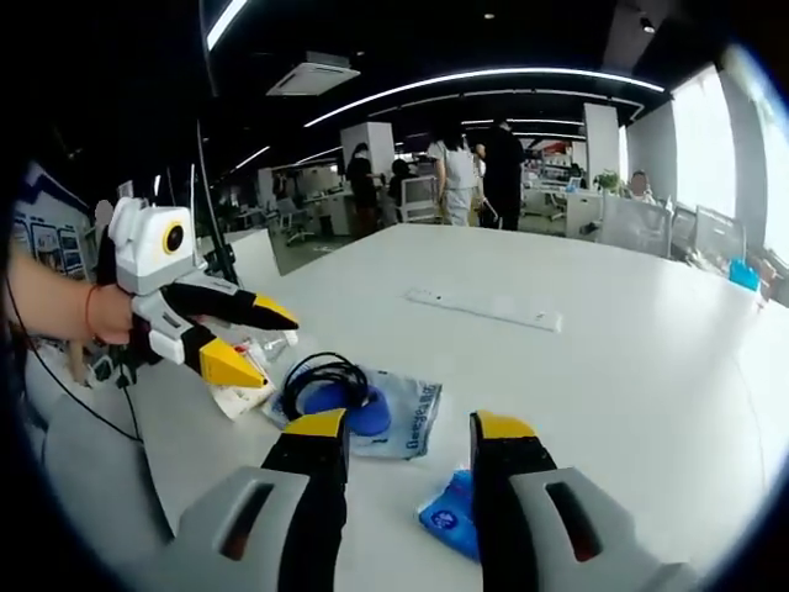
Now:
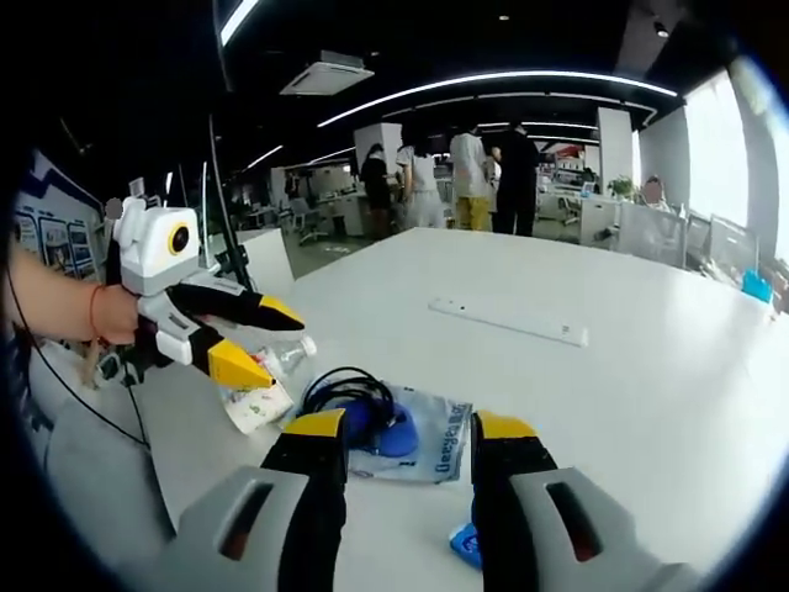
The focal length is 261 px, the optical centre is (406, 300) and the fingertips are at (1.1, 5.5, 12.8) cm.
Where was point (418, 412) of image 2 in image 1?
[391, 393]
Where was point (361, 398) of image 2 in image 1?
[339, 382]
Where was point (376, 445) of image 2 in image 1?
[352, 425]
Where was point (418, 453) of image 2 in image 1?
[390, 431]
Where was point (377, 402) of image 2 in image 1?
[353, 385]
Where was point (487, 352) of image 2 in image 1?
[461, 337]
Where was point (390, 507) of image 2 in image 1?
[362, 483]
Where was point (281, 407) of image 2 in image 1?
[264, 392]
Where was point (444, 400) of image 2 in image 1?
[415, 381]
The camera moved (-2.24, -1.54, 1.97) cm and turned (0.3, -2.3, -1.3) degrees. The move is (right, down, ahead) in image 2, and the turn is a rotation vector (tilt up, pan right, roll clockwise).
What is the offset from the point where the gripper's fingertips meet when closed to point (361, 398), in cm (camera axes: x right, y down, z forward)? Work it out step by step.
In image 1: (339, 382)
Lens distortion: too large to triangulate
Depth by eye ≈ 29.8 cm
Right of the camera ≈ -5.5 cm
Down from the camera ≈ 12.0 cm
From the fingertips = (right, down, depth) - fingertips = (-5.5, 12.0, 29.8) - (1.1, 5.5, 12.8) = (-6.6, 6.5, 17.0) cm
Would the fingertips close on that exact spot? no
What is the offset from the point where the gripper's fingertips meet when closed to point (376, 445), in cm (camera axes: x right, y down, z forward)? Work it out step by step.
In image 1: (352, 425)
Lens distortion: too large to triangulate
Depth by eye ≈ 23.4 cm
Right of the camera ≈ -3.0 cm
Down from the camera ≈ 14.8 cm
From the fingertips = (right, down, depth) - fingertips = (-3.0, 14.8, 23.4) - (1.1, 5.5, 12.8) = (-4.1, 9.3, 10.6) cm
Would the fingertips close on that exact spot? no
